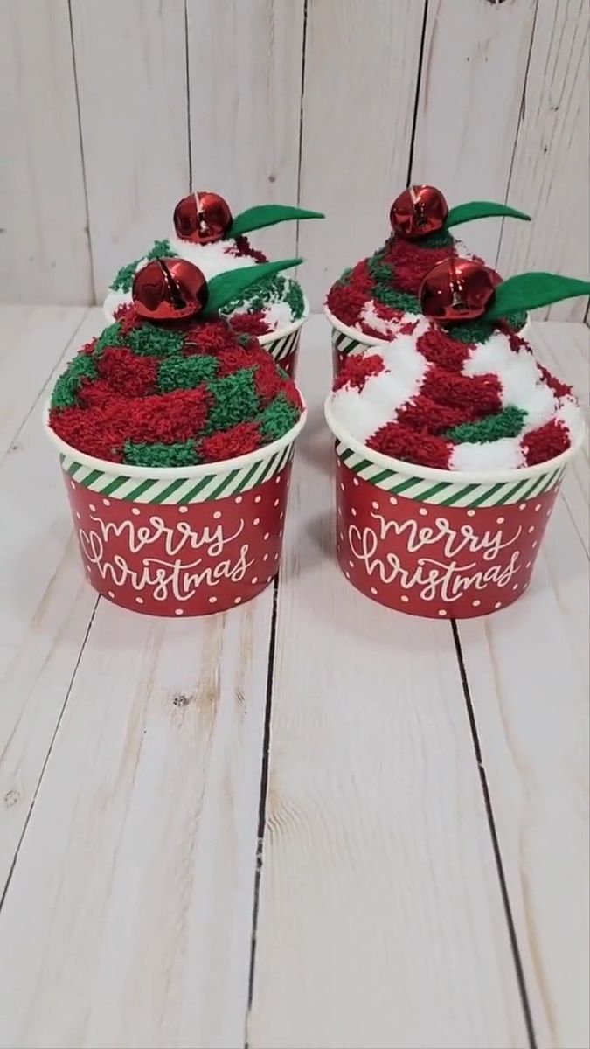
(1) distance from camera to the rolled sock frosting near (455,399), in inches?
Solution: 21.4in
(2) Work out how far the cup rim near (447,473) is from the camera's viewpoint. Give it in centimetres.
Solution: 53.7cm
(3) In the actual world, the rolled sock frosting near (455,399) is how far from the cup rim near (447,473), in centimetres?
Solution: 2.8cm
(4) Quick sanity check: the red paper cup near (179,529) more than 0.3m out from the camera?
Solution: yes
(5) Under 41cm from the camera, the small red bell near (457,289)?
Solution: no
